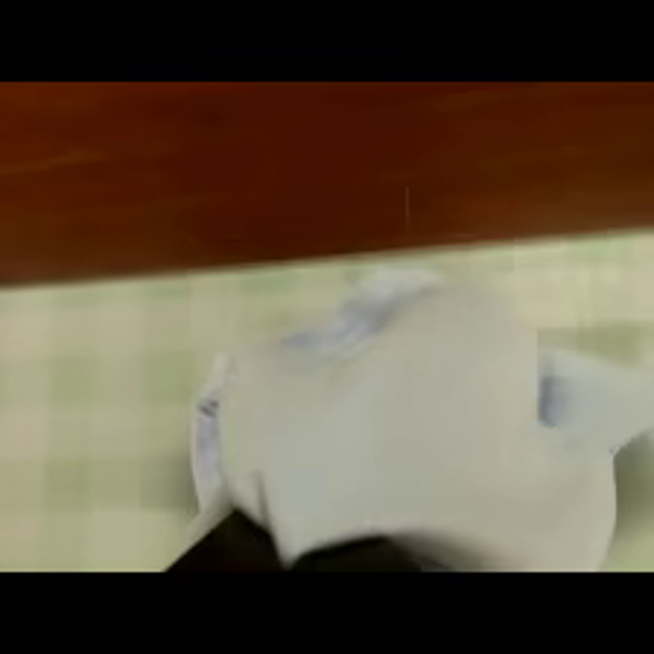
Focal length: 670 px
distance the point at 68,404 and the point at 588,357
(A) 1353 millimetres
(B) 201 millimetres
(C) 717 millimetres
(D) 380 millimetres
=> D
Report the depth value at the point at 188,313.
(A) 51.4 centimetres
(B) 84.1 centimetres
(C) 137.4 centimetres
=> A
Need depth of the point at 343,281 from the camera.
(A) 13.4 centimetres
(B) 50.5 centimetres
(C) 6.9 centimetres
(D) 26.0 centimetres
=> B
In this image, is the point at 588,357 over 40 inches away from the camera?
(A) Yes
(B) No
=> B
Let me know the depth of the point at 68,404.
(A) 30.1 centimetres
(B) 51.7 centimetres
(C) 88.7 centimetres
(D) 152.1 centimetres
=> B
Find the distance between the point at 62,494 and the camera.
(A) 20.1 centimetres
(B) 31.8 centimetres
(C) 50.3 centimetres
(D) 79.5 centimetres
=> C
